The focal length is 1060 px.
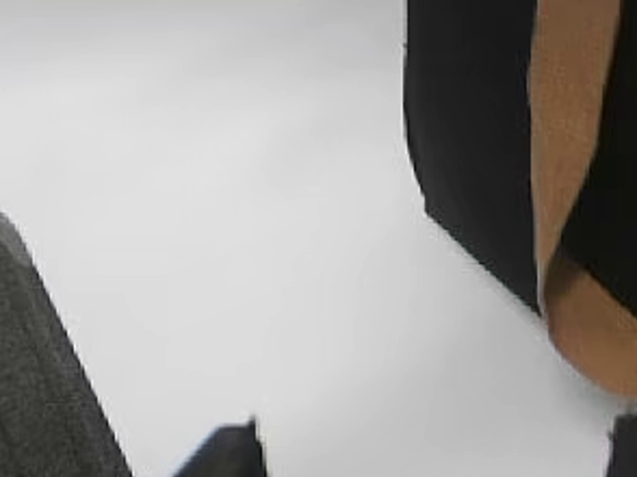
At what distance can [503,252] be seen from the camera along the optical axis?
0.363m

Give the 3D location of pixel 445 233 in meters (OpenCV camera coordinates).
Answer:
(0.048, -0.002, 0.404)

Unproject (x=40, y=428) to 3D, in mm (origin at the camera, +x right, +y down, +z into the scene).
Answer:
(-341, 236, 1364)

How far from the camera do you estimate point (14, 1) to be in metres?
0.517

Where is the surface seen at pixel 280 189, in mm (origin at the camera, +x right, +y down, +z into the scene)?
(-15, -19, 430)

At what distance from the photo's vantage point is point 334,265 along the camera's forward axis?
40.7 cm

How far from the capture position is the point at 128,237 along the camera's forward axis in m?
0.434

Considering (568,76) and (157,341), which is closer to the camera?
(568,76)

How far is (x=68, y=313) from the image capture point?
42.2 cm

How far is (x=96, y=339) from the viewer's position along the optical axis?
41.3cm

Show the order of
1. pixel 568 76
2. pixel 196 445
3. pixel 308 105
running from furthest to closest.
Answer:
pixel 308 105 > pixel 196 445 > pixel 568 76

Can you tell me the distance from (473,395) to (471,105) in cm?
10.3

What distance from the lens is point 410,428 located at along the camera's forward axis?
1.201ft

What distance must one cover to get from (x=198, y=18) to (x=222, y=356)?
6.58 inches

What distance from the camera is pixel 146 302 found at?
41.7 centimetres

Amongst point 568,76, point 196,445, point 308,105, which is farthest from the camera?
point 308,105

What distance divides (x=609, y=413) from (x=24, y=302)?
121.9cm

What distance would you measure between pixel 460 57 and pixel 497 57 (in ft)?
0.059

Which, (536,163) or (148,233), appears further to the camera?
(148,233)

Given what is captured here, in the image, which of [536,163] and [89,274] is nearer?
[536,163]

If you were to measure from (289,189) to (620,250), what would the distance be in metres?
0.161

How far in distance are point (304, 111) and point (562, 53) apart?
18.0 centimetres

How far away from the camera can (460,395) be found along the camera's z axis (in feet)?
1.207
